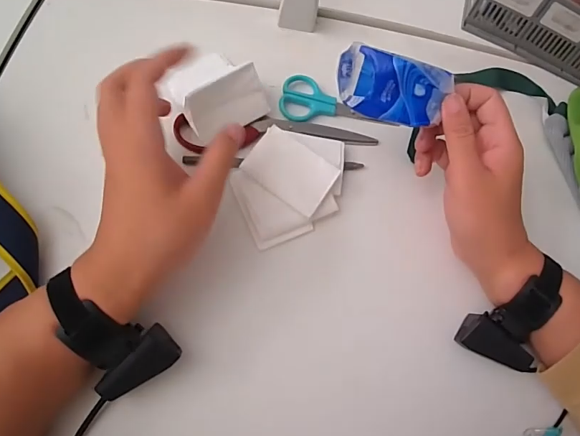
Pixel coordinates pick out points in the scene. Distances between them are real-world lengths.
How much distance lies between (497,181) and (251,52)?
281 millimetres

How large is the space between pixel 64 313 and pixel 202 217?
0.381 ft

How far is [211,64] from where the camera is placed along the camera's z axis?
421 millimetres

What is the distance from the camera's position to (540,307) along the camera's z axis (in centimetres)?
30.7

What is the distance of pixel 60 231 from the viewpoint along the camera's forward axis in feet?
1.17

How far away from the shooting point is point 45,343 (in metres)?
0.25

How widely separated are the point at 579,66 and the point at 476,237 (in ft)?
1.13

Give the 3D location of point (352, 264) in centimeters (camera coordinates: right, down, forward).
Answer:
(5.3, 4.0, 37.2)

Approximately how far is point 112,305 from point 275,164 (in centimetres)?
17.8

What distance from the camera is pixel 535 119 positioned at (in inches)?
17.59

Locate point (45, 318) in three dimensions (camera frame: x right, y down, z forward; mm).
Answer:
(-159, 72, 251)

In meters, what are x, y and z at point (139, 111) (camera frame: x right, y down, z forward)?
(-0.104, -0.069, 0.282)

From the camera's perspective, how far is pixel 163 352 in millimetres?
307

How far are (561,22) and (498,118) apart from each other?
0.766 ft

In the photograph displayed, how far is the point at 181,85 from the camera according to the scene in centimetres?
40.2

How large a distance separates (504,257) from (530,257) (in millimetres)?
27

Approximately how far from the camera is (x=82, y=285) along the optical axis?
0.879 feet

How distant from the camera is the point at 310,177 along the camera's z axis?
1.220 feet
